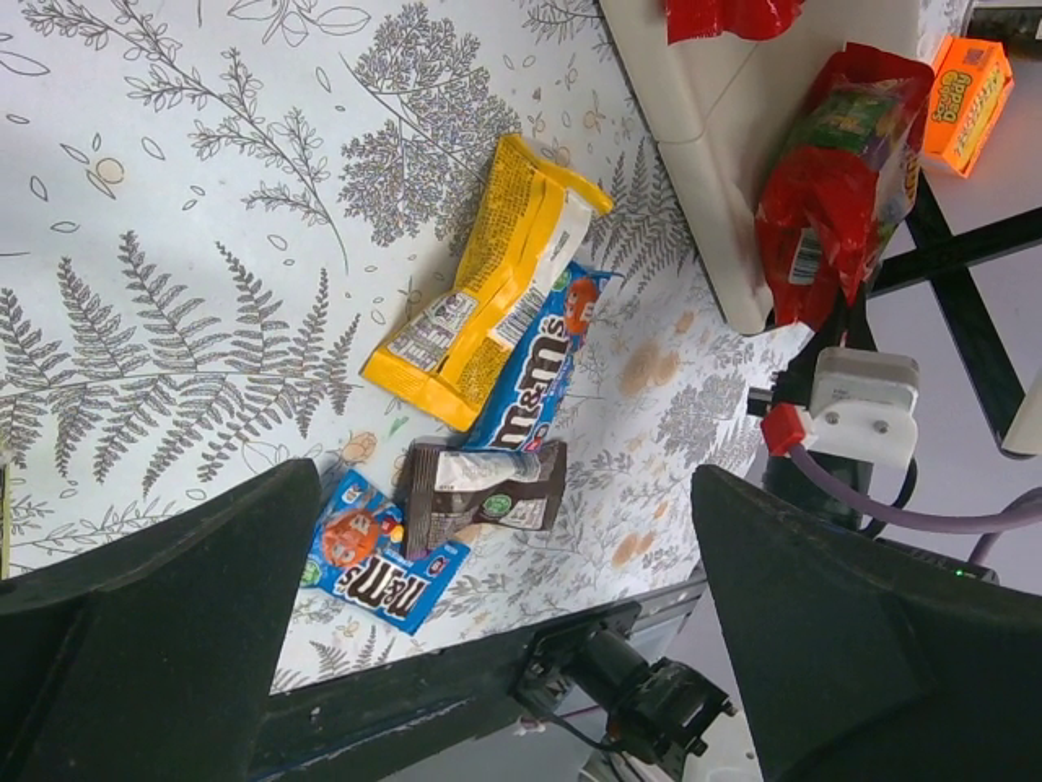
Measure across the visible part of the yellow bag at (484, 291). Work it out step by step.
Physical size ≈ 13.0 cm
Edges: (417, 406), (559, 167)
Apparent size = √((559 − 417)² + (406 − 167)²) = 278 px
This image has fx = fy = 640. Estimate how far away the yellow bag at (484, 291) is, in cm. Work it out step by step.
Distance = focal length × physical size ÷ apparent size = 640 × 13.0 ÷ 278 = 29.9 cm
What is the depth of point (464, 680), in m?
0.505
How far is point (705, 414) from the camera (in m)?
0.603
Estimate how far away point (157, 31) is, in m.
0.183
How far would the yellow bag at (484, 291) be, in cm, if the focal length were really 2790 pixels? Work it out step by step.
Distance = focal length × physical size ÷ apparent size = 2790 × 13.0 ÷ 278 = 130.5 cm
